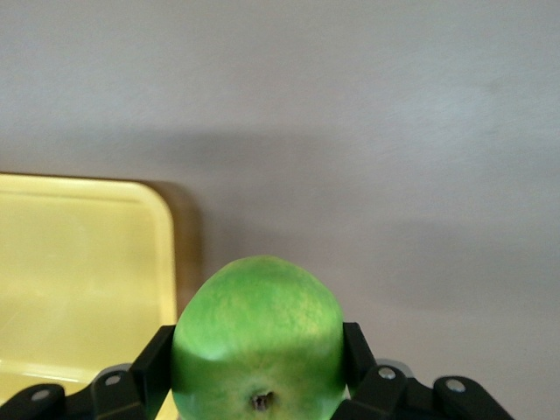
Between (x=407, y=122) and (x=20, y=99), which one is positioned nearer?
(x=407, y=122)

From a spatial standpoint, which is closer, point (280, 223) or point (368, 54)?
point (368, 54)

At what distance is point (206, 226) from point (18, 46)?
9.03 inches

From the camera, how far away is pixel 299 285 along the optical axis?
0.145 m

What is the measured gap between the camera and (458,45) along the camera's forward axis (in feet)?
0.835

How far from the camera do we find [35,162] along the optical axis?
12.76 inches

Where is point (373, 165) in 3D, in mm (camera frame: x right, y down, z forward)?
(77, -38, 285)

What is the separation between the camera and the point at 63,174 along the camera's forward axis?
0.323m

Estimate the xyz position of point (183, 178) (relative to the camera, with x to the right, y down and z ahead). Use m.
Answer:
(-0.090, -0.030, 0.309)

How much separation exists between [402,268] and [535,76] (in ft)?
0.594

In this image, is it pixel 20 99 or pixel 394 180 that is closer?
pixel 394 180

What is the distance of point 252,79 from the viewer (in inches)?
11.03

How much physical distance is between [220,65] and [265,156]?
0.084m

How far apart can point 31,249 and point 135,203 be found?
133 millimetres

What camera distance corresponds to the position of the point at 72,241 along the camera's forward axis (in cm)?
33.7

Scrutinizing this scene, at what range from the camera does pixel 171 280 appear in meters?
0.302

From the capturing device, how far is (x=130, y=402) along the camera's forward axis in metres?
0.094

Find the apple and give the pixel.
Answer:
(257, 337)
